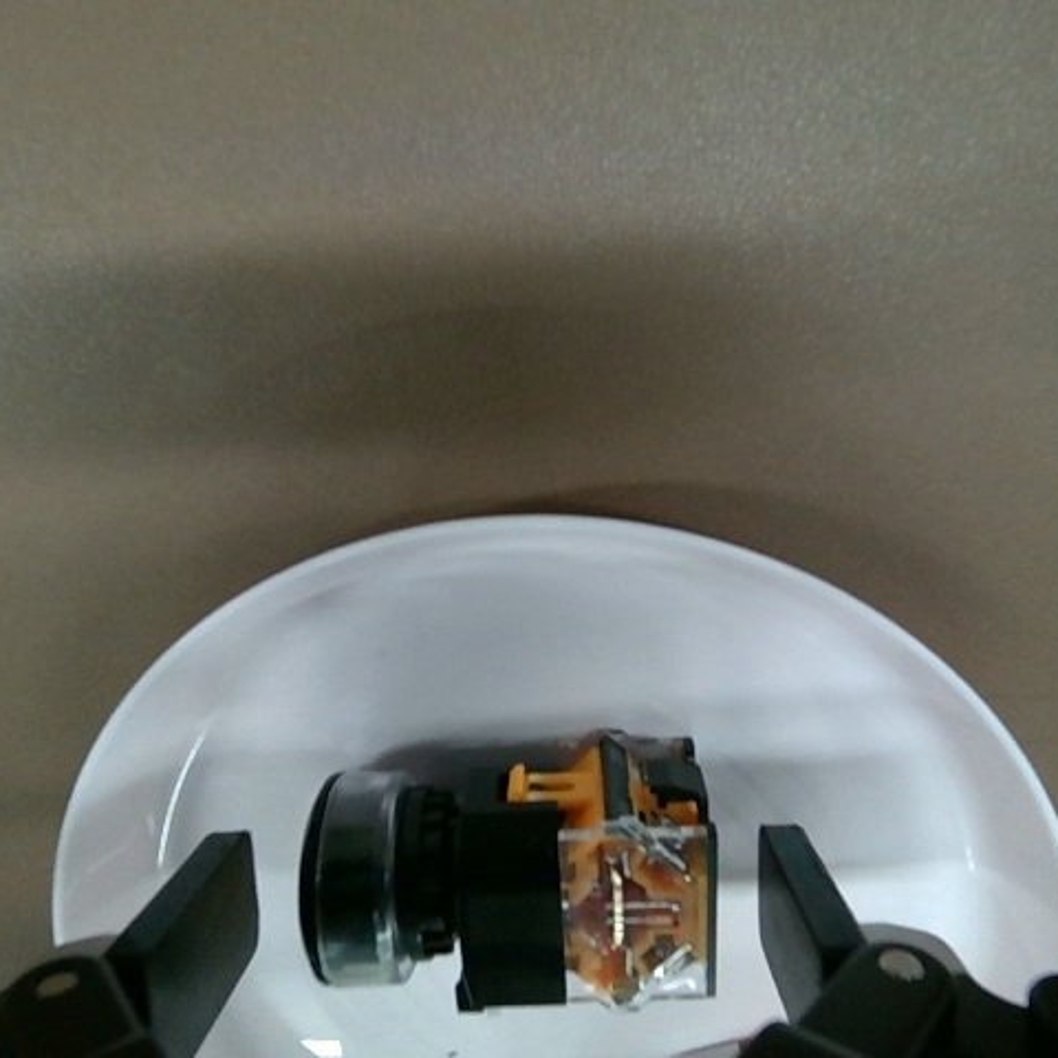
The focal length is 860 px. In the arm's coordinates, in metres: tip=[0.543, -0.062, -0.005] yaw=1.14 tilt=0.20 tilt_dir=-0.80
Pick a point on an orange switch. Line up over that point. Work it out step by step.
Orange switch: pixel (516, 893)
Going straight down, the gripper lands at: (506, 842)
Error right in the picture: about 0.005 m
Error up in the picture: about 0.011 m, after correcting for the viewing angle (in raw pixels, the point is below the landing spot)
Picture right, in the arm's axes = (cos(yaw), sin(yaw)) = (cos(1.14), sin(1.14)) = (0.418, 0.909)
Picture up, in the arm's axes = (-sin(yaw), cos(yaw)) = (-0.909, 0.418)
Move = error right * picture right + error up * picture up = 0.005 * (0.418, 0.909) + 0.011 * (-0.909, 0.418) = (-0.008, 0.009) m
New position = tip + move = (0.543, -0.062) + (-0.008, 0.009) = (0.535, -0.053) m
Length of the move = sqrt((-0.008)^2 + 0.009^2) = 0.012 m
Already lined up (within 0.02 m)? 0.012 < 0.02, so yes
